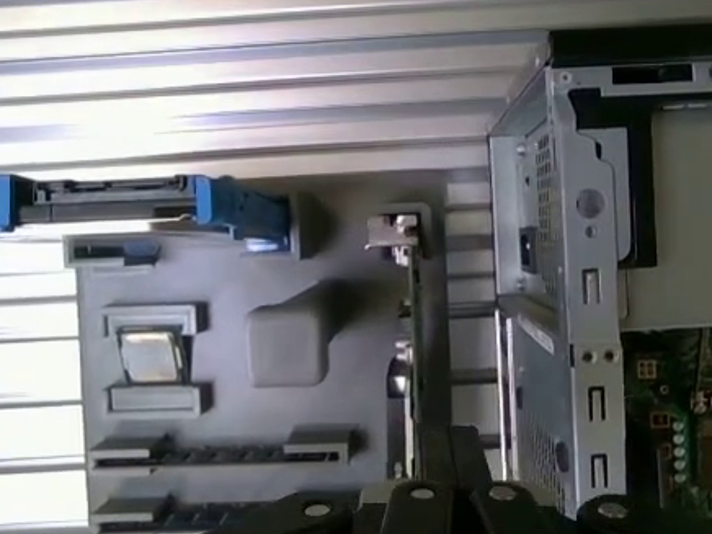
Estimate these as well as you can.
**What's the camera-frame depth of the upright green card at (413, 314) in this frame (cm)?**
30cm.

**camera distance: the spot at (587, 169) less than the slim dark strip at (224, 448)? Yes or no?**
yes

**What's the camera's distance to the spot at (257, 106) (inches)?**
15in.

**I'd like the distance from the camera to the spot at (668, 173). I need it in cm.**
About 21cm.

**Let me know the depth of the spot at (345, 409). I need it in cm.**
Close to 38cm.

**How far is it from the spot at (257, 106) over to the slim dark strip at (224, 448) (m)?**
Close to 0.20m.

